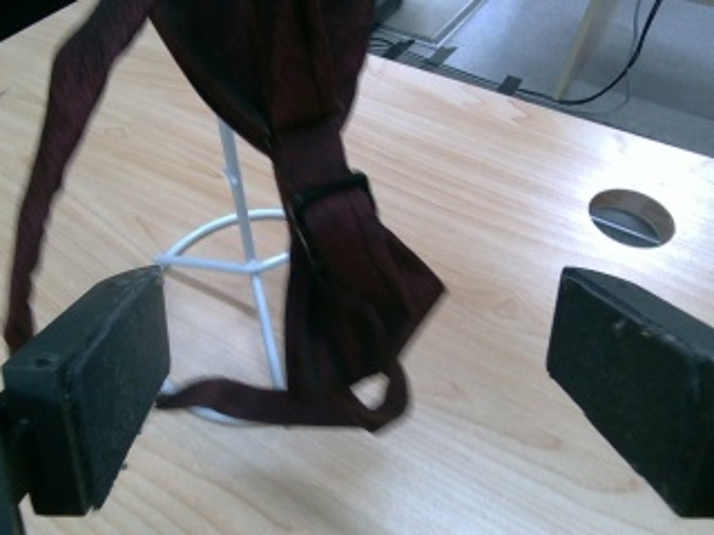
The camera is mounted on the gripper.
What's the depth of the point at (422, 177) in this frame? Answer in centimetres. roughly 33.0 centimetres
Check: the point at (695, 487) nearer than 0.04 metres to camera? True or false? false
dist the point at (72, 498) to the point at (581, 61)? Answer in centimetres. roughly 169.2 centimetres
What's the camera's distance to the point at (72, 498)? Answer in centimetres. roughly 6.2 centimetres
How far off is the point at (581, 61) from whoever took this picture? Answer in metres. roughly 1.467 metres
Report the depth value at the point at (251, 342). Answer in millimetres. roughly 253 millimetres
